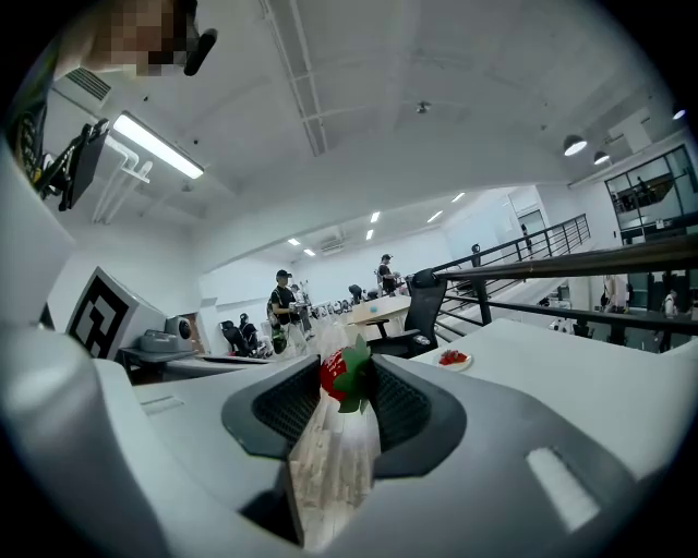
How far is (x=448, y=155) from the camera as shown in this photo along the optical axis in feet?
7.552

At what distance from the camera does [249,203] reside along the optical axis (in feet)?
8.027

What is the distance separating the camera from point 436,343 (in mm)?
1169

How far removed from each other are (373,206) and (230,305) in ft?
11.968

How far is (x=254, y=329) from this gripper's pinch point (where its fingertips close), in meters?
3.940

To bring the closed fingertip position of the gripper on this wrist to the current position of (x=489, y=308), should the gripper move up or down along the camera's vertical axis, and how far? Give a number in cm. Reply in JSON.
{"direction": "down", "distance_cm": 16.7}

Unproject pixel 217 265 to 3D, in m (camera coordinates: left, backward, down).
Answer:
(2.346, -2.501, -0.193)

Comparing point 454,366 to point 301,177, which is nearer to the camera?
point 454,366

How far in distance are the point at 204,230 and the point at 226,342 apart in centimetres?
228.3

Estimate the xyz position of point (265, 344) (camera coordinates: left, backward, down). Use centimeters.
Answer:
(195.6, -350.0, 164.6)

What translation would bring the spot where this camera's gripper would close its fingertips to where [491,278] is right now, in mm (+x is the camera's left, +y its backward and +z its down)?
(-846, -670, -39)

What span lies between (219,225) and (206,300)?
143.4 cm

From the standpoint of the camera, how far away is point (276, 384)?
6.0 cm

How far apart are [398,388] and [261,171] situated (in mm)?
3323

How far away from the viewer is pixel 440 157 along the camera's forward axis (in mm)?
2319

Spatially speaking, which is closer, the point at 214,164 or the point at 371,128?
the point at 214,164

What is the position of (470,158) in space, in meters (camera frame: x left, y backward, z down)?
(-2.348, -2.285, -2.248)

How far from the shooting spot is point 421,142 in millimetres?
2295

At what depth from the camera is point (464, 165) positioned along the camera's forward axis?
7.609 ft

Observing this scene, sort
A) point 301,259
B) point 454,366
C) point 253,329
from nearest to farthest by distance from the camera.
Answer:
1. point 454,366
2. point 253,329
3. point 301,259

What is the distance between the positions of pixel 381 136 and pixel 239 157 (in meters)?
2.347

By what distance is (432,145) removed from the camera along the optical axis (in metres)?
2.292

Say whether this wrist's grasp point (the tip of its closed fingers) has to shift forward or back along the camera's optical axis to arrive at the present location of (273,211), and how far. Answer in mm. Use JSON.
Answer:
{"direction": "forward", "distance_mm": 2344}

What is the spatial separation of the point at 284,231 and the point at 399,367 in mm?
2714

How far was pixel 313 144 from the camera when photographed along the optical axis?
211.8 cm

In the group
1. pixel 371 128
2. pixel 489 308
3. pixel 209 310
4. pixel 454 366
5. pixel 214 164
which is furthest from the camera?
pixel 209 310
